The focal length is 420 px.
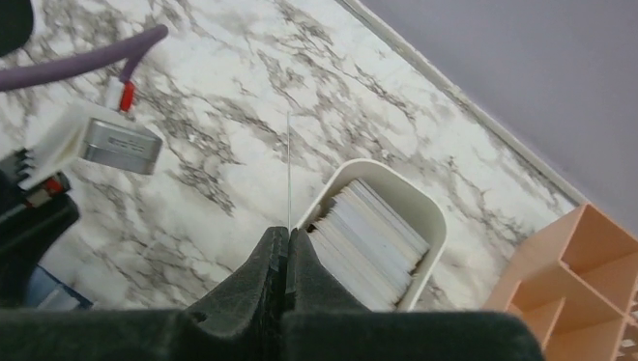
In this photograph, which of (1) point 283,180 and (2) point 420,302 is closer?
(2) point 420,302

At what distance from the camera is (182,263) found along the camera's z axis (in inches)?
13.45

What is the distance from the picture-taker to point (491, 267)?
16.67 inches

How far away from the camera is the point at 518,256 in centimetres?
42.4

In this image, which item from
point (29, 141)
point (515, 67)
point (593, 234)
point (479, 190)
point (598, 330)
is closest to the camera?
point (598, 330)

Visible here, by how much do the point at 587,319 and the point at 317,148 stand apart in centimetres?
28.2

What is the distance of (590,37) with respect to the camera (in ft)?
1.445

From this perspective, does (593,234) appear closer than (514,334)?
No

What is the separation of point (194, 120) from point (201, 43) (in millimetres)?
113

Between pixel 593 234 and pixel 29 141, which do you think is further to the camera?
pixel 593 234

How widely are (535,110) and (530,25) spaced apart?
10.3 centimetres

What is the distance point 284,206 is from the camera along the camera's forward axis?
39.6cm

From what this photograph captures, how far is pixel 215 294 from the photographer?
8.6 centimetres

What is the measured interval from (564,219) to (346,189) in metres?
0.209

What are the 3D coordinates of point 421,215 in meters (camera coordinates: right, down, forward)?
(0.085, 0.029, 0.350)

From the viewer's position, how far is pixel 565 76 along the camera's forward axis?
477 mm

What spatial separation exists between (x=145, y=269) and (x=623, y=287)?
393 mm

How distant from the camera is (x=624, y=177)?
48.8 cm

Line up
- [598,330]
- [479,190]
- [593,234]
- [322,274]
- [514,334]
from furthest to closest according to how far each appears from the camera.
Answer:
[479,190] → [593,234] → [598,330] → [322,274] → [514,334]

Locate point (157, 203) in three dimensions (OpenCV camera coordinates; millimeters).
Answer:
(-143, 20, 363)

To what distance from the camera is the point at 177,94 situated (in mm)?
431

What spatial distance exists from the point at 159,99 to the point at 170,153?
6.7 cm

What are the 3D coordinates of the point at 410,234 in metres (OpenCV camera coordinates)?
(0.075, 0.044, 0.348)
